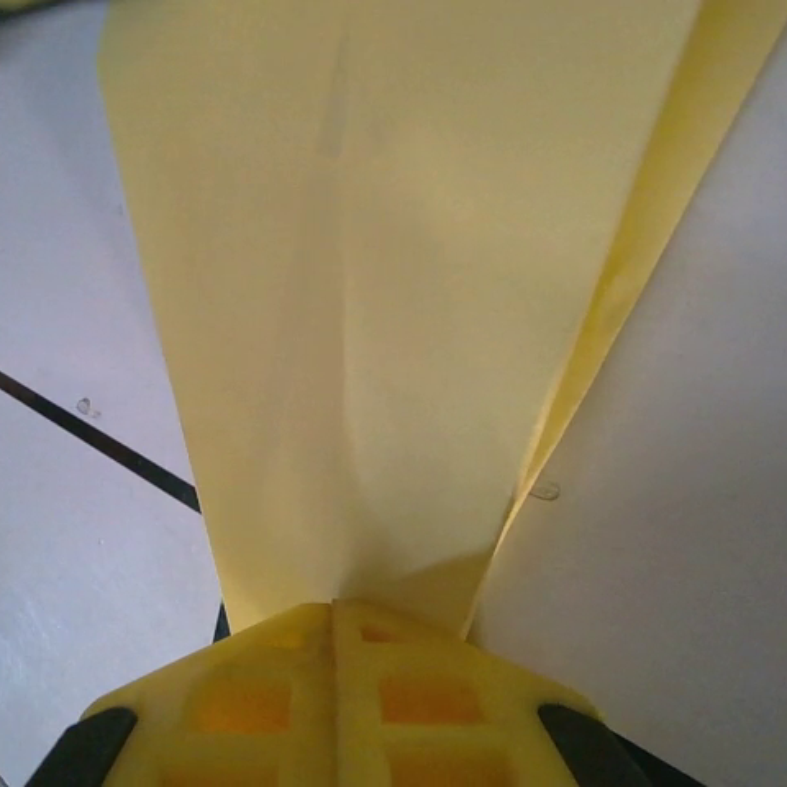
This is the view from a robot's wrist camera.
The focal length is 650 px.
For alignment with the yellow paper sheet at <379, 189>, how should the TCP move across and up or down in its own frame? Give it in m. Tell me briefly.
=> You'd move 0.006 m right and 0.059 m up.
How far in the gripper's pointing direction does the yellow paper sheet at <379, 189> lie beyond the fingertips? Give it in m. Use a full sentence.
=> Projected onto the approach axis, the distance from the fingertips to the yellow paper sheet at <379, 189> comes to 0.019 m.
